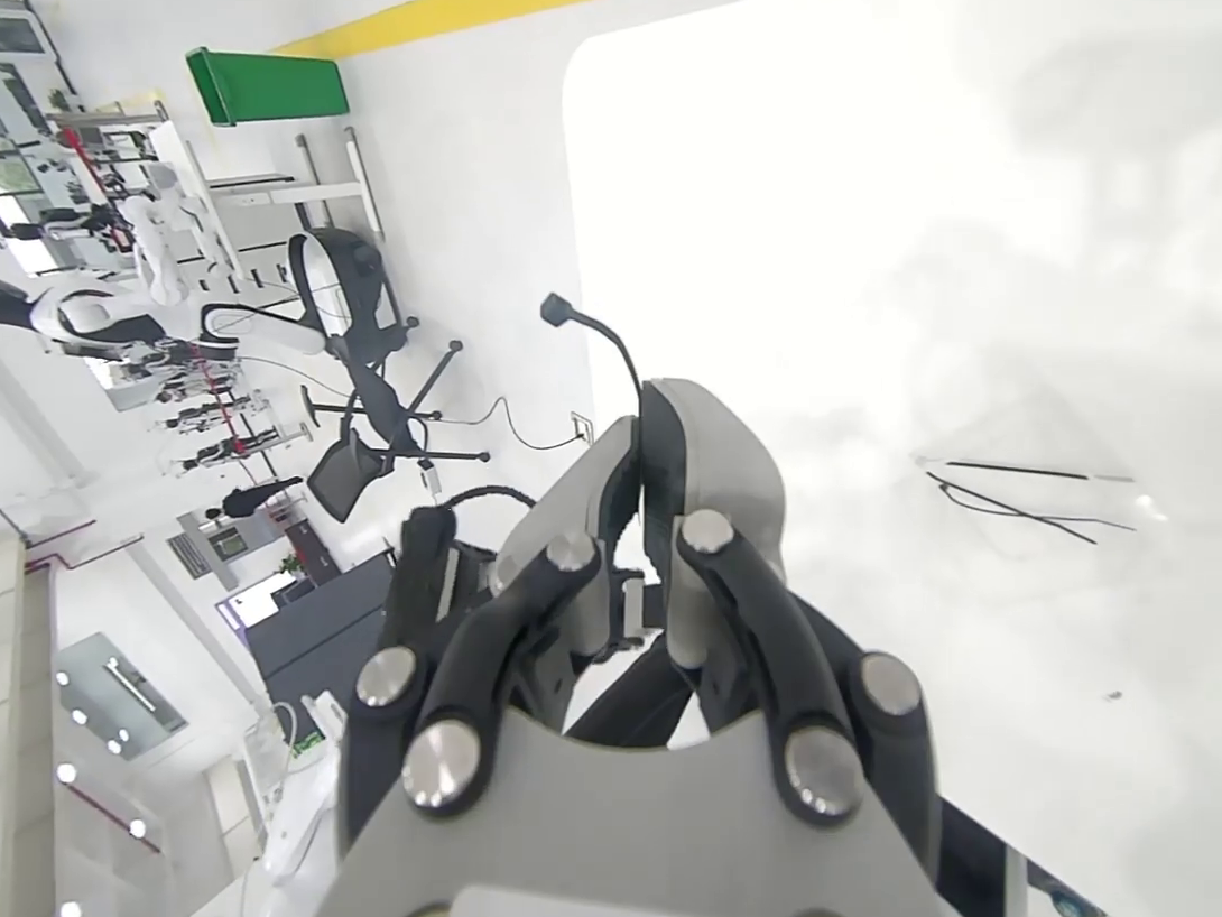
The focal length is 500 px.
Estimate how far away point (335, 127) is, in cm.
233.1
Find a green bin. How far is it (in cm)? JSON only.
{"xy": [238, 90], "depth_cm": 187.5}
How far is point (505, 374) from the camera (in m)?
2.171
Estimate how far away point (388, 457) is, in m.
2.330
